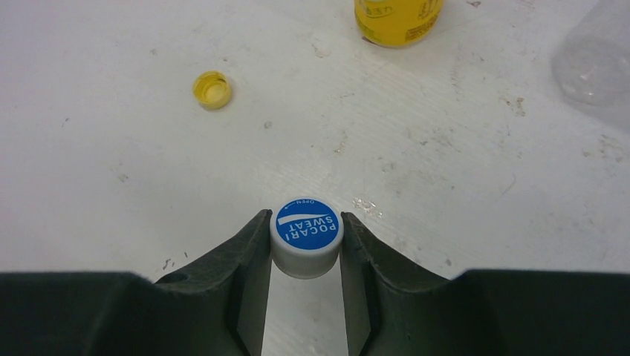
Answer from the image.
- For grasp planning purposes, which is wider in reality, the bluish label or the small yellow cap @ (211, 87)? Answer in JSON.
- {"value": "small yellow cap"}
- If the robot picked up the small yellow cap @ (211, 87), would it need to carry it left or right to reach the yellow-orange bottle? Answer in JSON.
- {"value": "right"}
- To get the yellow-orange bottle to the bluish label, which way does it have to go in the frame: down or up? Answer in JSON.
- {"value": "down"}
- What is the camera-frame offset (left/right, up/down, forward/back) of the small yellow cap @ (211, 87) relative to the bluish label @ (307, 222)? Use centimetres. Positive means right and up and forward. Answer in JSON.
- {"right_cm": -8.4, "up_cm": 9.4, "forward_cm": 14.7}
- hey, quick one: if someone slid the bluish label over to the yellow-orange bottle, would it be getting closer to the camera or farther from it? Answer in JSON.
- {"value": "farther"}
